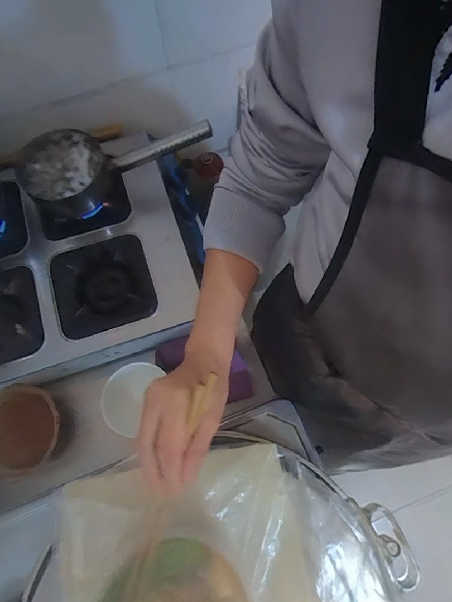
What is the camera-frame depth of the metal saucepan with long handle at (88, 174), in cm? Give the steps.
Opposite edges: (22, 148), (211, 137)
Physical size across the line of sight ≈ 37.8 cm
Size in the image = √((211 - 22)² + (148 - 137)²) = 189 px
Focal length ≈ 340 px
Distance = focal length × physical size / size in the image = 340 × 37.8 / 189 = 68.0 cm
